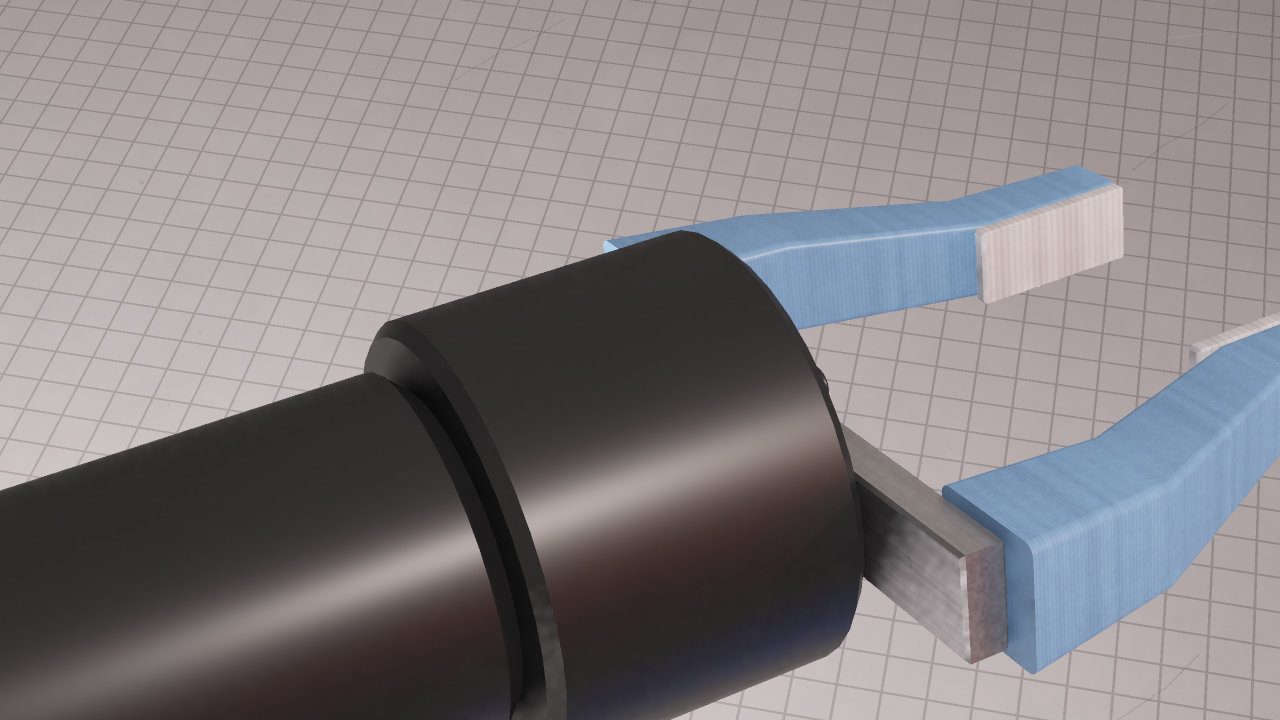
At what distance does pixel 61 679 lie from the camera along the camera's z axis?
226mm

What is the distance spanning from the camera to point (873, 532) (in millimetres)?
257

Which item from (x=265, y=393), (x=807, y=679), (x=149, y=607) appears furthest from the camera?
(x=265, y=393)

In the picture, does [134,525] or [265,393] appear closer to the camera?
[134,525]

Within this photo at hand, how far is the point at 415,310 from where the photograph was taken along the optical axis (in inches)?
32.75

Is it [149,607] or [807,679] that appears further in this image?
[807,679]

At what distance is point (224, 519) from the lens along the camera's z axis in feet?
0.779

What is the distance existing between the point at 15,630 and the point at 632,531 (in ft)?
0.220

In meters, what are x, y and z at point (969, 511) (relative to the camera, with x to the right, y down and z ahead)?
(0.037, 0.017, 0.247)

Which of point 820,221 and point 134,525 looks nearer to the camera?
point 134,525

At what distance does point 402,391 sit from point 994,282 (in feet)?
0.344

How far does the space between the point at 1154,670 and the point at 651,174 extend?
294 millimetres

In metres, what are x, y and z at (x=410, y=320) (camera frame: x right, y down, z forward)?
(-0.027, -0.005, 0.260)

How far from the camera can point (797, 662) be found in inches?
10.59

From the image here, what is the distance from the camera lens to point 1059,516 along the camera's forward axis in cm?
24.2

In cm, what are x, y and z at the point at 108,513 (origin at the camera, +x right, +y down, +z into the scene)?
(-5.8, 1.7, 23.7)

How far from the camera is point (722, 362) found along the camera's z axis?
253 millimetres

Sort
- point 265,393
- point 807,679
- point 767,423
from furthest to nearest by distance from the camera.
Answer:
point 265,393 → point 807,679 → point 767,423

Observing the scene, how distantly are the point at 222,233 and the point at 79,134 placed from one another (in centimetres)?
9.0

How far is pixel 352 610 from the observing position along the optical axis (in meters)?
0.238

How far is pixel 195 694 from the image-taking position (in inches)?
9.10

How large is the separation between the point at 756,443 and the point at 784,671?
3.6 cm

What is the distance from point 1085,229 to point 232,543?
0.484 ft
